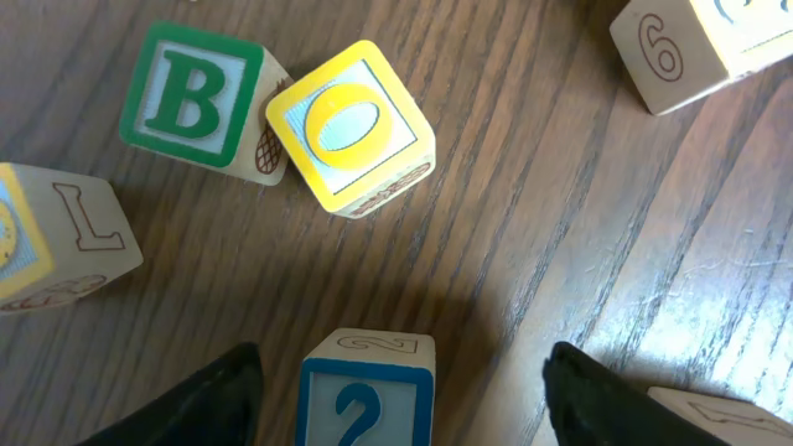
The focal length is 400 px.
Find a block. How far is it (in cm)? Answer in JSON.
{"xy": [70, 249], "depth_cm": 9.9}
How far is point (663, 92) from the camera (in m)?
0.10
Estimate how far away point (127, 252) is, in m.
0.12
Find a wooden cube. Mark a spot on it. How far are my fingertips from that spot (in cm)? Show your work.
Where the fingertips would meet: pixel (395, 366), depth: about 9.5 cm
Wooden cube: pixel (207, 78), depth: about 9.2 cm
Ahead = object depth - fingertip depth = 9.2 - 9.5 = -0.3 cm
Right of the fingertips: about -4.3 cm
Down from the fingertips: about -6.7 cm
Total distance = sqrt(ahead^2 + right^2 + down^2) = sqrt((-0.3)^2 + (-4.3)^2 + (-6.7)^2) = 8.0 cm
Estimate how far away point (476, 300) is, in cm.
11.5
